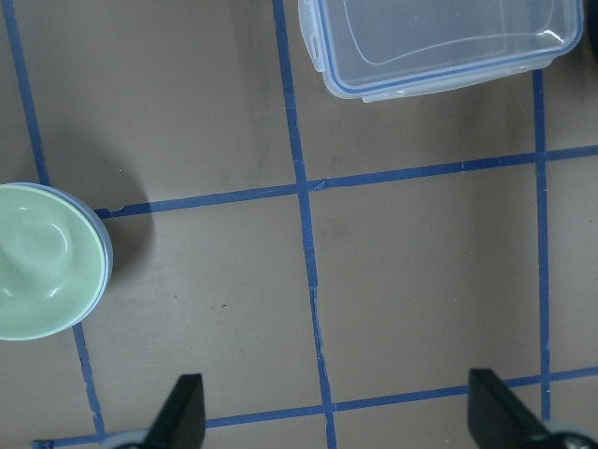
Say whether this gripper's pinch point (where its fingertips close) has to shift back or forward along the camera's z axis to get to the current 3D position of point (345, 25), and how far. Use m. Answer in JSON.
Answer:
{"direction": "forward", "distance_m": 0.175}

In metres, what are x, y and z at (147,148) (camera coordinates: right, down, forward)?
(-0.149, -0.074, 0.422)

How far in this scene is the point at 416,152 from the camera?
429 mm

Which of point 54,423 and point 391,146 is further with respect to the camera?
point 54,423

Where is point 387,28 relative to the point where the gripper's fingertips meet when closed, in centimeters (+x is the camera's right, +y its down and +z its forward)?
(5.5, -21.0, 17.7)

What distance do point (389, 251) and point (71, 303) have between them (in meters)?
0.311

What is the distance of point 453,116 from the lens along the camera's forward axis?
1.392ft

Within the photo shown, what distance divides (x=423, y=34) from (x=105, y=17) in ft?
0.939

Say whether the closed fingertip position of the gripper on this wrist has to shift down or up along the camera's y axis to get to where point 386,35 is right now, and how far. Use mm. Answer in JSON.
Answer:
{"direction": "up", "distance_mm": 205}

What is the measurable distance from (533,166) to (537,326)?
0.172 metres

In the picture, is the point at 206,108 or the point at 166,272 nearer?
the point at 206,108

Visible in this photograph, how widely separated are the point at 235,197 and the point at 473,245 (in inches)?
9.73

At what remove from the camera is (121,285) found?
1.462ft

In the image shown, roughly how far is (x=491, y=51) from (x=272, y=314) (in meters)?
0.314

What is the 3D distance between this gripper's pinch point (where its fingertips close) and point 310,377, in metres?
0.327

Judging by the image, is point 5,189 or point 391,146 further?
point 391,146

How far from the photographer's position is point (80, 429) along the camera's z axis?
471mm

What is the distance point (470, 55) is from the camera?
0.341 m

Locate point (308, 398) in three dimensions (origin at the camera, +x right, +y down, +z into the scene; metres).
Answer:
(0.008, 0.189, 0.473)

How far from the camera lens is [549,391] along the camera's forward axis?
1.579 ft

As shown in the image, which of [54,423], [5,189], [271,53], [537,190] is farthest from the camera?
[54,423]

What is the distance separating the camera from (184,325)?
45.4 centimetres

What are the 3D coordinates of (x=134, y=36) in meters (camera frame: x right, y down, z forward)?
(-0.155, -0.174, 0.403)

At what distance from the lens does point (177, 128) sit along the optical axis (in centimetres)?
41.9

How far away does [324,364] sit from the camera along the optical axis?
1.531ft

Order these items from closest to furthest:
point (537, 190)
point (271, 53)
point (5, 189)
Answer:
point (5, 189) < point (271, 53) < point (537, 190)
